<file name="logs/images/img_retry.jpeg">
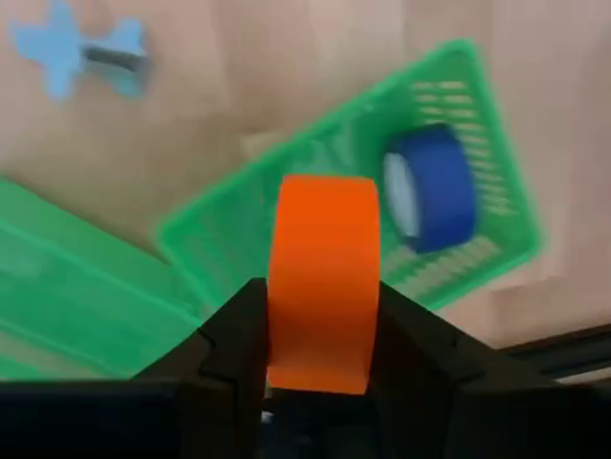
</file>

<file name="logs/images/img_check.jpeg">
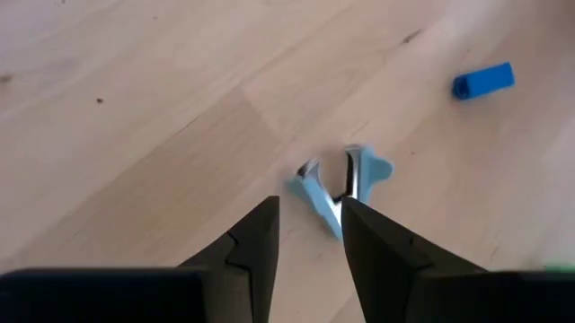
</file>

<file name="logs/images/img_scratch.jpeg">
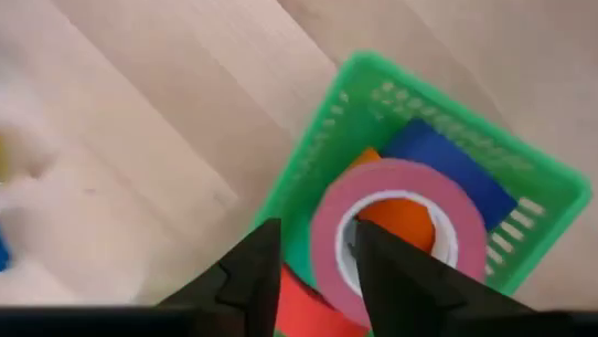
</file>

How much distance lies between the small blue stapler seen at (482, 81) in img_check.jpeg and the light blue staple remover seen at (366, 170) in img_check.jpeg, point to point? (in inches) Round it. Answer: 4
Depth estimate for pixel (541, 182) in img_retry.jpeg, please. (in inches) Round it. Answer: 10
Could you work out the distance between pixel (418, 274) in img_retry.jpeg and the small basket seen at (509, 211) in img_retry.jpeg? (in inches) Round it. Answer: 2
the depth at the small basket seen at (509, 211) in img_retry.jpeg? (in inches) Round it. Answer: 8
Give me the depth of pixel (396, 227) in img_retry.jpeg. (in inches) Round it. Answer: 9
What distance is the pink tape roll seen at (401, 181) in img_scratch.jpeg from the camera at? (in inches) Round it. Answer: 5
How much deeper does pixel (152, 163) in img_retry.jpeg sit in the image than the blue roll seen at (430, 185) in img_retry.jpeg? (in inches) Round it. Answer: 1
